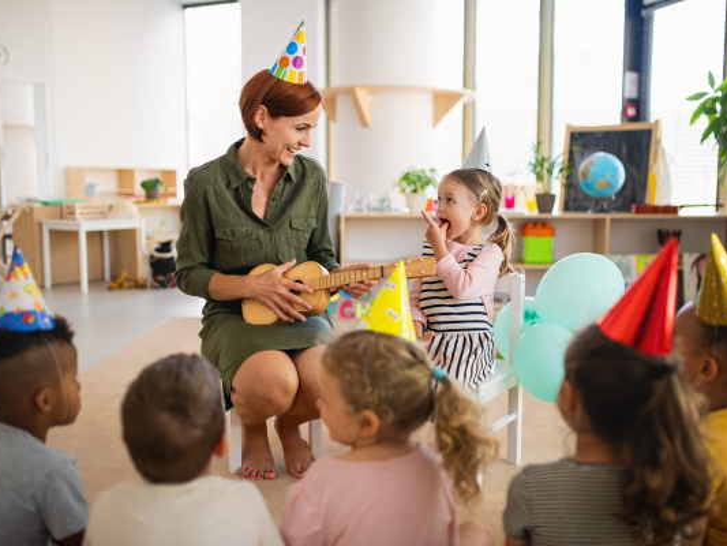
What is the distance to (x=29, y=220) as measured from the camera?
5527mm

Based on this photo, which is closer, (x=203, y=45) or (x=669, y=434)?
(x=669, y=434)

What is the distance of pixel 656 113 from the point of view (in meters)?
5.56

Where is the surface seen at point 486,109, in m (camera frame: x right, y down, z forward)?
(1.30, -1.73, 6.85)

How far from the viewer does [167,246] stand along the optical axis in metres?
5.72

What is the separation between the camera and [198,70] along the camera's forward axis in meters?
8.84

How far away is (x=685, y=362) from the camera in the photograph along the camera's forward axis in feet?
3.87

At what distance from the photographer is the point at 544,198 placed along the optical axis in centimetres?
417

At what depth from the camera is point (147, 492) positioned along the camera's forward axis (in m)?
0.88

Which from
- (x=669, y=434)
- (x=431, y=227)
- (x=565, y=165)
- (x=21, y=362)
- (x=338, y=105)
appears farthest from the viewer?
(x=338, y=105)

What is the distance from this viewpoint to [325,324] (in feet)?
6.06

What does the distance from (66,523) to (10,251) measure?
23.3 ft

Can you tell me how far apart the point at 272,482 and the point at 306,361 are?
38cm

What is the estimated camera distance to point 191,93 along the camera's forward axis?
896 centimetres

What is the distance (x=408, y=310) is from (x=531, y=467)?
0.34 meters

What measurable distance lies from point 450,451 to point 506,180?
246 inches

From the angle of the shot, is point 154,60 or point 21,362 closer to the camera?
point 21,362

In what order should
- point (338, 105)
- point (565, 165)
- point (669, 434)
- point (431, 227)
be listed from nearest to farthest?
point (669, 434) < point (431, 227) < point (565, 165) < point (338, 105)

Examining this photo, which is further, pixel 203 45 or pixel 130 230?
pixel 203 45

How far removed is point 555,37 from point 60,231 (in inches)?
200

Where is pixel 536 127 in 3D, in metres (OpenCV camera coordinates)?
(1.78, -1.49, 6.64)

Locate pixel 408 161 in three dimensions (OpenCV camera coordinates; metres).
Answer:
(0.36, -0.89, 5.18)

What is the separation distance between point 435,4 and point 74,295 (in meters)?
3.63
